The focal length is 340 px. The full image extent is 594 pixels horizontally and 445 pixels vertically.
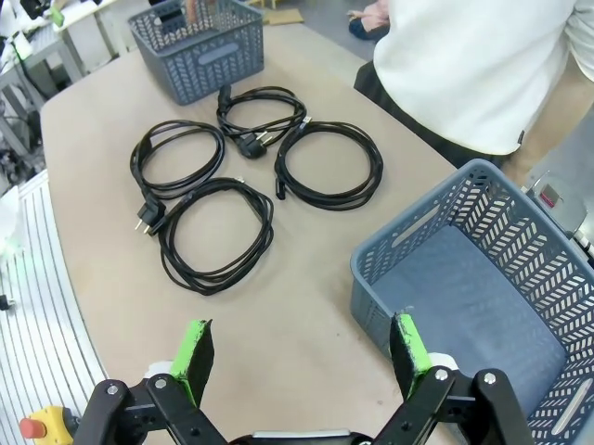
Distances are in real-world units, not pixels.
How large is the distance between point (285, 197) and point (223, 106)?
0.221m

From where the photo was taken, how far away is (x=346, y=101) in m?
0.590

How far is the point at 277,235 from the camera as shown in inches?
17.89

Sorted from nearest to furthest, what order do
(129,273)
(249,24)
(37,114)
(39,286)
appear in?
(129,273) → (249,24) → (39,286) → (37,114)

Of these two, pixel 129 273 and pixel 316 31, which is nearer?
pixel 129 273

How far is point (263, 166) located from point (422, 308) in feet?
1.026

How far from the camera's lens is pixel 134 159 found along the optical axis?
51.0 cm

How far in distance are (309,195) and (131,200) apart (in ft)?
0.935

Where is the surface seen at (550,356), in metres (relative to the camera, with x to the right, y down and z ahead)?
(0.342, 0.172, 0.338)

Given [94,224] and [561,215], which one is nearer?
[94,224]

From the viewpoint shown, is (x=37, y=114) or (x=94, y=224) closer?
(x=94, y=224)

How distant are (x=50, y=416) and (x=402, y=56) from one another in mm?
858

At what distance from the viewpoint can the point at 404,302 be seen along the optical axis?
1.300 ft

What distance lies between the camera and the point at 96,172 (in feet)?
1.746

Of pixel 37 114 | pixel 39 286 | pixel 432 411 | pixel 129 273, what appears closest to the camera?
pixel 432 411

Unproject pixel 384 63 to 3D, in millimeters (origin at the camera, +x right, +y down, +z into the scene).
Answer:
(156, -297, 539)

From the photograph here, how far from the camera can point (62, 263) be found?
60.1 cm

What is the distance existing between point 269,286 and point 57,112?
708 millimetres

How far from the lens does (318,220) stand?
46.3 cm

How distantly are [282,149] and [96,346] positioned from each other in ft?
1.308

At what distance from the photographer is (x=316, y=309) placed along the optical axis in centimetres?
40.0

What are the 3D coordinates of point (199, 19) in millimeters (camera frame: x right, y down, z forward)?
(-256, -547, 729)

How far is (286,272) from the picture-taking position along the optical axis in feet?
1.397
